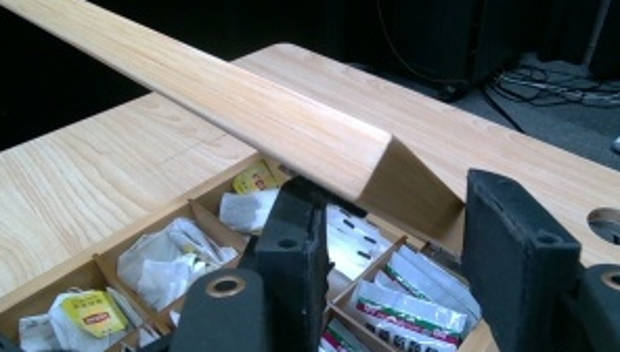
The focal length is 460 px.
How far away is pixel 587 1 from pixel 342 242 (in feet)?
7.369

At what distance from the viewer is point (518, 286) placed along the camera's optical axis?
0.071 metres

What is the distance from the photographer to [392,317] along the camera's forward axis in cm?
24.6

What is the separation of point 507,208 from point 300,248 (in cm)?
3.8

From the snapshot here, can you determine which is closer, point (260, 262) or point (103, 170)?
point (260, 262)

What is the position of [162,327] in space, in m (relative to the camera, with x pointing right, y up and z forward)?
(-0.078, -0.081, 0.253)

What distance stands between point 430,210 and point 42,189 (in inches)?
19.12

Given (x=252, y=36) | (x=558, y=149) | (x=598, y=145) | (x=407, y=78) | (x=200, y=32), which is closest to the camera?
(x=558, y=149)

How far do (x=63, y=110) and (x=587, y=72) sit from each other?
2151mm

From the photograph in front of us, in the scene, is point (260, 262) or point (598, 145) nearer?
point (260, 262)

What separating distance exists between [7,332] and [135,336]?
0.274 ft

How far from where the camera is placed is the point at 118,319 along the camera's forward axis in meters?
0.280

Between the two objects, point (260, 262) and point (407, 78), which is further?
point (407, 78)

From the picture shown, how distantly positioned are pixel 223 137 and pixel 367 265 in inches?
11.58

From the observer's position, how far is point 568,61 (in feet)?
7.070

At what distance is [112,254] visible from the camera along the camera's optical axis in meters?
0.304

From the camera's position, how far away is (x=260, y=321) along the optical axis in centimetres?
6.2

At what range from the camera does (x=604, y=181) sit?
43.1 centimetres

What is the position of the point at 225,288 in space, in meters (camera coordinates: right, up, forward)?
(-0.013, -0.017, 0.073)

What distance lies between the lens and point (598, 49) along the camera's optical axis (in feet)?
6.512

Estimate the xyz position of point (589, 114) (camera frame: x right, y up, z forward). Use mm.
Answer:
(1157, 256, 1766)

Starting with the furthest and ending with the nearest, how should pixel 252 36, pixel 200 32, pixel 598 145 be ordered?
1. pixel 598 145
2. pixel 252 36
3. pixel 200 32

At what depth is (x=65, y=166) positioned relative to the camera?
0.510 meters
